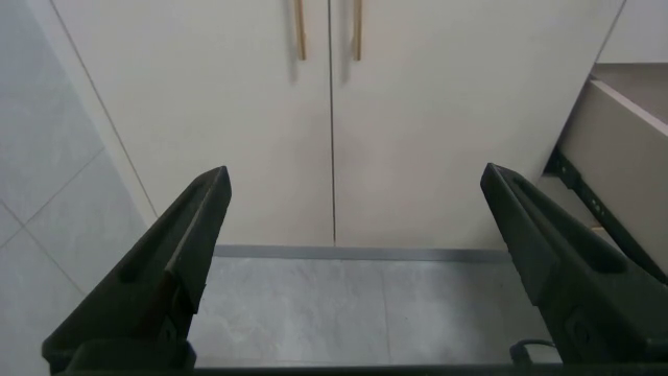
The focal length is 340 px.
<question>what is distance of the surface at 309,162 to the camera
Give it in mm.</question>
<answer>about 658 millimetres</answer>
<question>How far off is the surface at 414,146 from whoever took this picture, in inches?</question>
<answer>about 24.8 inches</answer>
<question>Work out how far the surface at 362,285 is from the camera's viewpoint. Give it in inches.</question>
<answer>about 33.4 inches</answer>
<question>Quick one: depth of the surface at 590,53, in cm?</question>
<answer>about 51.4 centimetres</answer>
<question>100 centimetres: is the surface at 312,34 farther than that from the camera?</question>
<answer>no</answer>
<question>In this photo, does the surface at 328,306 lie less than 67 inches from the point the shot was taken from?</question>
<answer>yes</answer>
